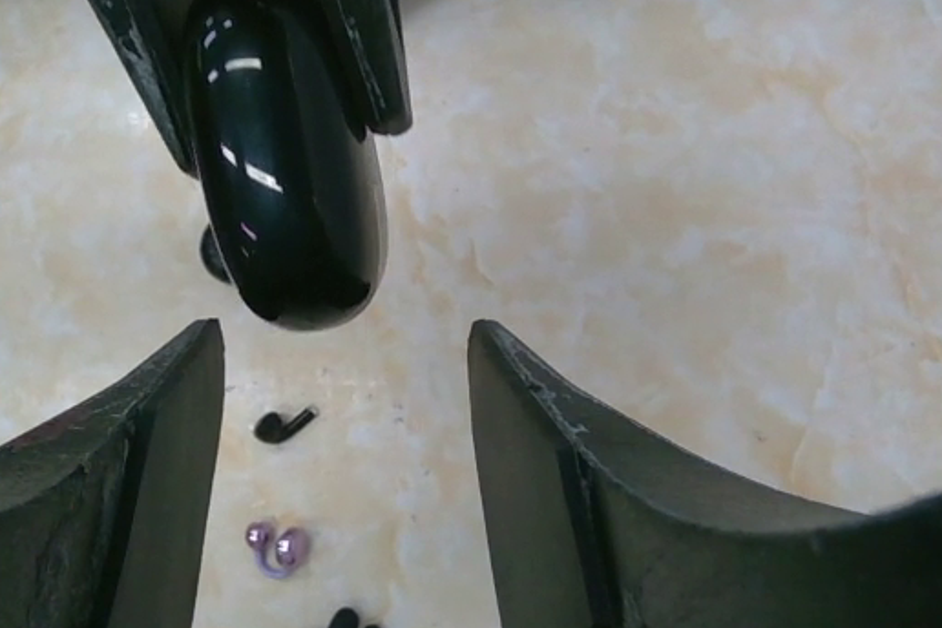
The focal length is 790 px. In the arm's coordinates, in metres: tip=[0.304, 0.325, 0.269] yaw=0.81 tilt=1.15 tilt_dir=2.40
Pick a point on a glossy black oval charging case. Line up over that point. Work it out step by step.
Glossy black oval charging case: pixel (283, 137)
Going straight down, the gripper lands at: (346, 342)
Gap right in the image: about -0.004 m
Gap up in the image: about 0.018 m
Image right, in the arm's axes = (cos(yaw), sin(yaw)) = (cos(0.81), sin(0.81)) = (0.689, 0.724)
Image up, in the arm's axes = (-sin(yaw), cos(yaw)) = (-0.724, 0.689)
Move = gap right * image right + gap up * image up = -0.004 * (0.689, 0.724) + 0.018 * (-0.724, 0.689) = (-0.016, 0.010) m
Target = tip + move = (0.304, 0.325) + (-0.016, 0.010) = (0.288, 0.335) m
Distance to move = sqrt((-0.016)^2 + 0.010^2) = 0.019 m
Lined up to begin with (within 0.02 m)? 0.019 < 0.02, so yes
